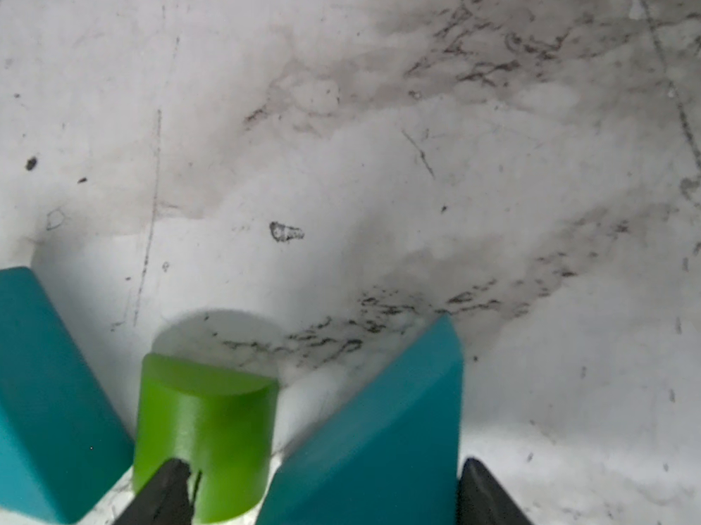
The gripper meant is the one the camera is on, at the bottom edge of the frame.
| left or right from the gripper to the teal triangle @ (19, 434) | Left |
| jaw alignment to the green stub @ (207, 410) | 2.8 cm left, then 0.5 cm up |
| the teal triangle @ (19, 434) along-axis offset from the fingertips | 1.0 cm |
